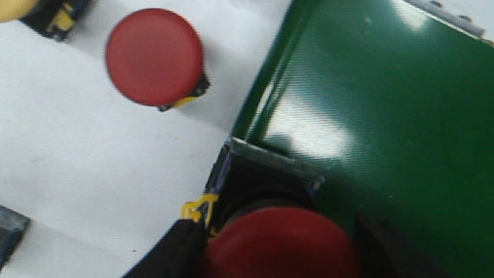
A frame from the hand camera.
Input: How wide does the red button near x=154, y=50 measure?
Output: roughly 3.8 cm
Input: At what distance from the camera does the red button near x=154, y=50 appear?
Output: roughly 18.8 cm
